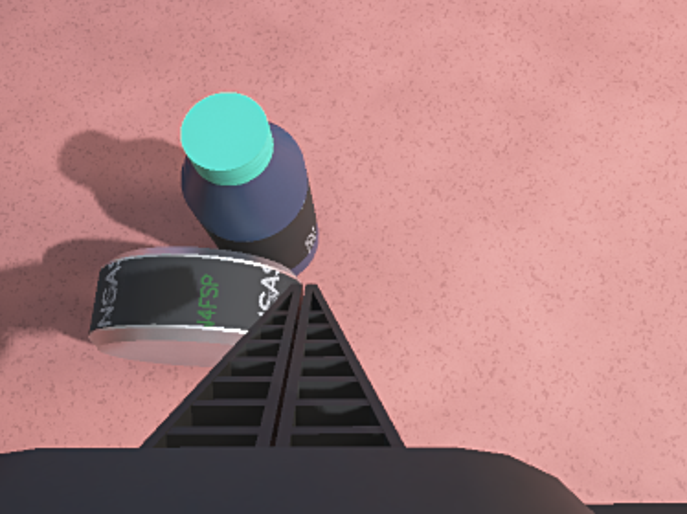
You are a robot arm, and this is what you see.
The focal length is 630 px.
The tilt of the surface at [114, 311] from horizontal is 33°.
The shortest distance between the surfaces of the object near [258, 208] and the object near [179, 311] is 0.6 centimetres.
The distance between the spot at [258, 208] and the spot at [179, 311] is 4.6 centimetres.
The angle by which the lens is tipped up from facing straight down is 17°.
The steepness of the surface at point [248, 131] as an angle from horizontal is 0°.
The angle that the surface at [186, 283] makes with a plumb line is 83°.
